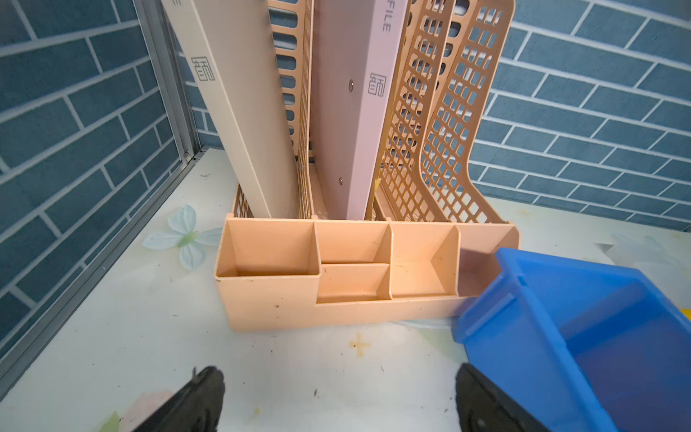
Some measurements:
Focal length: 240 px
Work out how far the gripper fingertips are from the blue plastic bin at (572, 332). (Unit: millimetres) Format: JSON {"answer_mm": 338}
